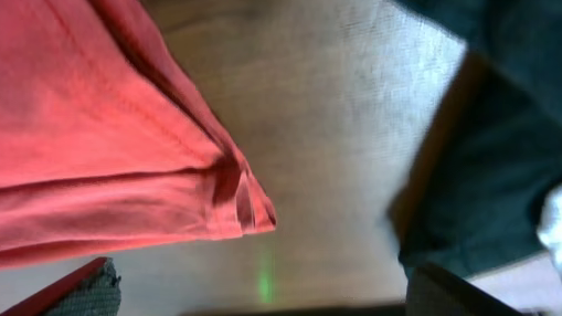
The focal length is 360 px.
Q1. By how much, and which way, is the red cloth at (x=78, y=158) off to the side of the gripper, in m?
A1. Just about 0.071 m to the left.

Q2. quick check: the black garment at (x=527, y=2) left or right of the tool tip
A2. My answer: right.

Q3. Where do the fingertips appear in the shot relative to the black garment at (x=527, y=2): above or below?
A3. In the shot, the fingertips are below the black garment at (x=527, y=2).

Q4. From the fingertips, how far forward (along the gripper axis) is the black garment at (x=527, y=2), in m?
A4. Around 0.019 m forward.

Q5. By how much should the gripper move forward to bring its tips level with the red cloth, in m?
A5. Still 0.051 m.

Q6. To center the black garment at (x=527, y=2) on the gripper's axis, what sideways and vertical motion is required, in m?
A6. It's 0.063 m to the right and 0.067 m up in the gripper's frame.

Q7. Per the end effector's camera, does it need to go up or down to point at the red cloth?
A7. Shift up, then it points at the red cloth.

